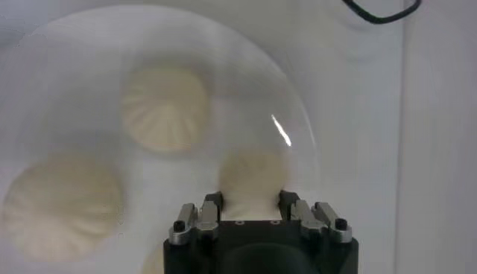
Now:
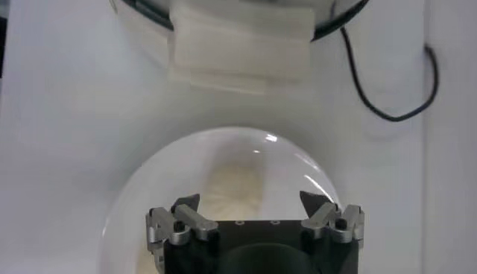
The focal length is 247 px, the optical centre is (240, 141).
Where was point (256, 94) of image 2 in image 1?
out of view
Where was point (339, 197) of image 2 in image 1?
[308, 124]
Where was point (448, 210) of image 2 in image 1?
[425, 145]
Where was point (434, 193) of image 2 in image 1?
[412, 126]
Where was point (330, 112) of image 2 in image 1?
[298, 17]
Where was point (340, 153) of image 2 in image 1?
[310, 69]
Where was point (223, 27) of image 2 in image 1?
out of view
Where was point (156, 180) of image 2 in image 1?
[42, 77]
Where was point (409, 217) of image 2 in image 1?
[386, 152]
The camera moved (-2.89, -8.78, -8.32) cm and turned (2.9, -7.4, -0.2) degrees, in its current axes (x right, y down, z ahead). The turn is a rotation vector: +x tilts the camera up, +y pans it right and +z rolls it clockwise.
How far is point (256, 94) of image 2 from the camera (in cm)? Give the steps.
Same point in image 1: out of view, so can't triangulate
Estimated depth: about 34.5 cm
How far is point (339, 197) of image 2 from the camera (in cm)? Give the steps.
Same point in image 1: (308, 124)
Lens distortion: small
With the camera's turn undone = (308, 124) rotated by (-2.9, 7.4, 0.2) degrees = (344, 136)
Disparity in y = 136 - 197 = -61 px
Pixels from centre = 136 - 141 = -5 px
Depth = (focal length * move down - pixels from centre * move ahead) / disparity = (247 * (-8.78) - (-5) * (-8.32)) / (-61) = (-2168.66 - 41.6) / (-61) = -2210.26 / (-61) = 36.2 cm
